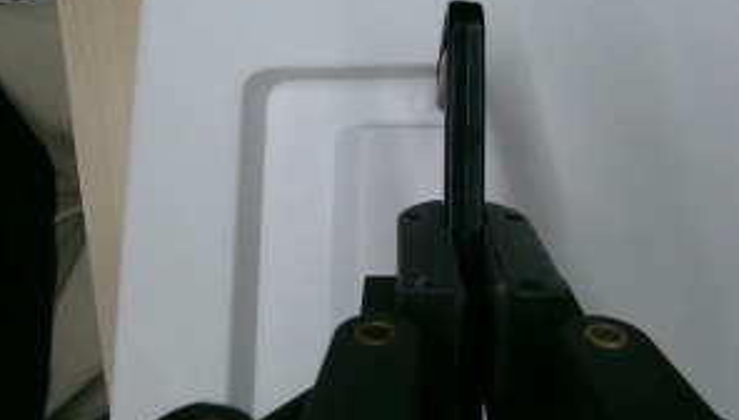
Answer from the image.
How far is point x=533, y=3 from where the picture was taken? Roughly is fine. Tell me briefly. Maybe 13 cm.
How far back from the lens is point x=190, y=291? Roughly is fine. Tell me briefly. Somewhere near 14 cm.
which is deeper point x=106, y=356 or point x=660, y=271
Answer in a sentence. Point x=106, y=356 is deeper.
